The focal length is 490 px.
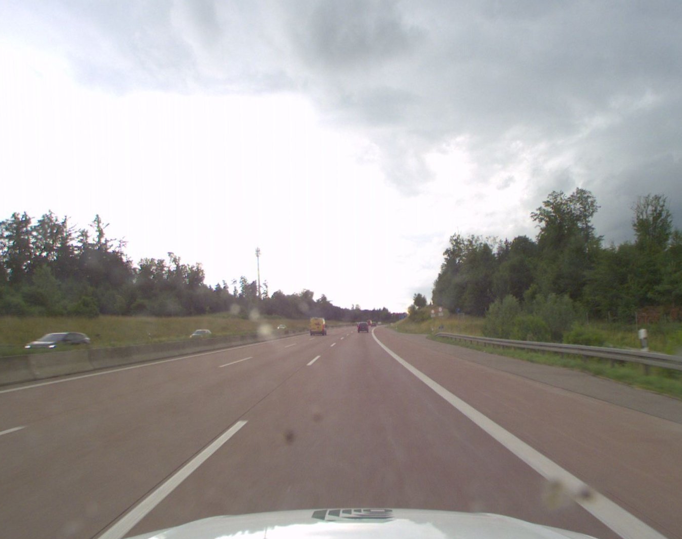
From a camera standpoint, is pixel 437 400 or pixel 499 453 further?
pixel 437 400

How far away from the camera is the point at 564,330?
28.4 m

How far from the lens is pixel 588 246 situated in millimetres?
64949

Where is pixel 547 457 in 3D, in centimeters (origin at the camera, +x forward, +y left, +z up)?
(534, -233, -210)

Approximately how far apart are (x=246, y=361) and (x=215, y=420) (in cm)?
1446

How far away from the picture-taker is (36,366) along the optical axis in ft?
51.0

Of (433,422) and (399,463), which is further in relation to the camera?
(433,422)

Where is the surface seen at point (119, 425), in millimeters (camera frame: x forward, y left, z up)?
(7665, 3528, -2463)

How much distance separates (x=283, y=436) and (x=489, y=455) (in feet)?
9.16

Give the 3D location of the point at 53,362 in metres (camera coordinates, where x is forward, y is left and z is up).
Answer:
(16.53, 9.70, -3.12)

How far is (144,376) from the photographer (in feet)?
51.2

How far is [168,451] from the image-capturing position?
6006 millimetres

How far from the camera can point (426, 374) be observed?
48.9 ft

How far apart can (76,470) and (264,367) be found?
1333 cm

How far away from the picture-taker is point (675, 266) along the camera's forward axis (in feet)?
155

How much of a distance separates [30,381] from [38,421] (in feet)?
26.8

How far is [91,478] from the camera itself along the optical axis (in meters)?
4.89

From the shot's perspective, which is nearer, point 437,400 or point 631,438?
point 631,438

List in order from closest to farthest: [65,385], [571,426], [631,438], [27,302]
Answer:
1. [631,438]
2. [571,426]
3. [65,385]
4. [27,302]

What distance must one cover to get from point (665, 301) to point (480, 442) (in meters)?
55.6

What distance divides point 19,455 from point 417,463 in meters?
4.88

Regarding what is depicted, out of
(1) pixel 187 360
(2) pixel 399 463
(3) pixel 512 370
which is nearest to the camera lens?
(2) pixel 399 463

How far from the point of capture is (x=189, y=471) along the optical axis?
505 cm
